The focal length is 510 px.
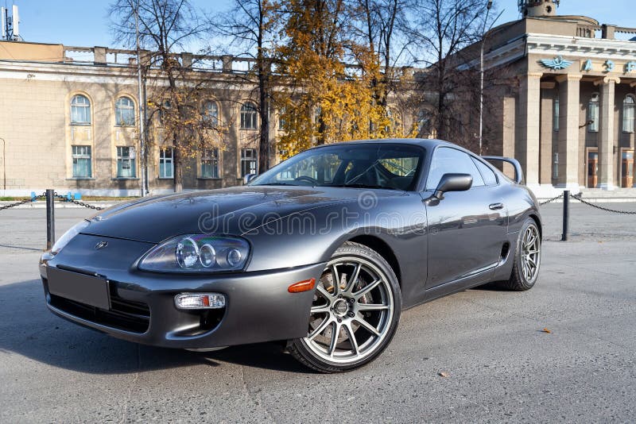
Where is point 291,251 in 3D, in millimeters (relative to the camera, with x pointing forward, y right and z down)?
(2629, -138, 204)

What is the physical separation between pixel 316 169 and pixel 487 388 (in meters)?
2.11

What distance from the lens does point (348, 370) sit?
2.91m

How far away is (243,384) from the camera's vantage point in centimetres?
271

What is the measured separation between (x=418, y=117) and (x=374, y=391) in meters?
28.2

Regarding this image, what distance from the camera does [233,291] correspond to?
8.10 ft

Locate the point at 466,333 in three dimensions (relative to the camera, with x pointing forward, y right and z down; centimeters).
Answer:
(372, 109, 89)

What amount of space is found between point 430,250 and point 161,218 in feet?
5.77

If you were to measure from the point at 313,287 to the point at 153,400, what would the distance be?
97cm

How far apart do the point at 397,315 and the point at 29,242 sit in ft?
27.7

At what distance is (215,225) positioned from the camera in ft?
8.82

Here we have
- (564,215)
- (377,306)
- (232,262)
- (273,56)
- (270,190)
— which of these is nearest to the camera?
(232,262)

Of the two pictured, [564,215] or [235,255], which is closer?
[235,255]

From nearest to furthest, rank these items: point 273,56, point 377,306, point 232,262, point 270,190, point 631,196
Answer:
point 232,262
point 377,306
point 270,190
point 273,56
point 631,196

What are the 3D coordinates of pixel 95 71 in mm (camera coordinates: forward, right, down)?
(33656, -14734, -9357)

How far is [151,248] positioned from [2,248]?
7322 millimetres

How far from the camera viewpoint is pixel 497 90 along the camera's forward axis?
104 feet

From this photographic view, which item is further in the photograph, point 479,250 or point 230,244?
point 479,250

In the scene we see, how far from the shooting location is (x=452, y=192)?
387 centimetres

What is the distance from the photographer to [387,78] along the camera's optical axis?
2473 cm

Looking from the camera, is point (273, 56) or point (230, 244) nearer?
point (230, 244)

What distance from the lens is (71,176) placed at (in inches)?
1342

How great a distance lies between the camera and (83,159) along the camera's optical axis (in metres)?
34.3
